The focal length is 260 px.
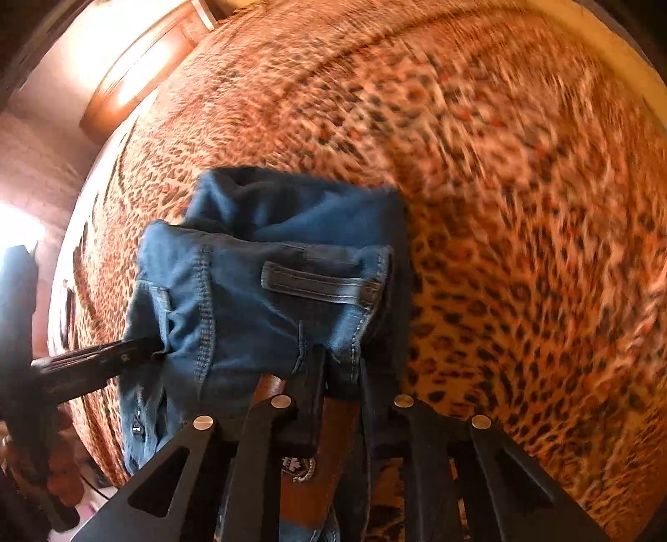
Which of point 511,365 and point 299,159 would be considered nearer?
point 511,365

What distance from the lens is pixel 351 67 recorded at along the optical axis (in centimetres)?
22.7

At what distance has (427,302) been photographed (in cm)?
15.0

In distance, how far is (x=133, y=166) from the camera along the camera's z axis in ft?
1.25

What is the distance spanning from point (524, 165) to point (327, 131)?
17.3cm

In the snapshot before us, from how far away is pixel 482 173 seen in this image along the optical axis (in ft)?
0.50

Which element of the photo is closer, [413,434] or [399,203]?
[413,434]

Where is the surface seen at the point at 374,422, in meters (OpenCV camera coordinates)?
(0.012, 0.042, 0.071)

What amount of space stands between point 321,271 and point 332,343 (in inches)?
1.29

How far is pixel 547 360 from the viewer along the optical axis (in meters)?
0.12

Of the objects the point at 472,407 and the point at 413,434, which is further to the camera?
the point at 472,407

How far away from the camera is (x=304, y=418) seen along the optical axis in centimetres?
7.4

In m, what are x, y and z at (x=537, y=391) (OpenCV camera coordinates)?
(0.124, 0.066, 0.113)

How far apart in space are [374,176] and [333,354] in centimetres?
13.7

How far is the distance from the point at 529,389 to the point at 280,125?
12.48 inches

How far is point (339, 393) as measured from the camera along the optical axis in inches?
4.33

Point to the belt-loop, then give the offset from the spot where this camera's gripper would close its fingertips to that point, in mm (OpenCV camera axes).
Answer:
(321, 283), offset (-7, -37, -16)

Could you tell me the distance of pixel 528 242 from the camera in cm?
13.4
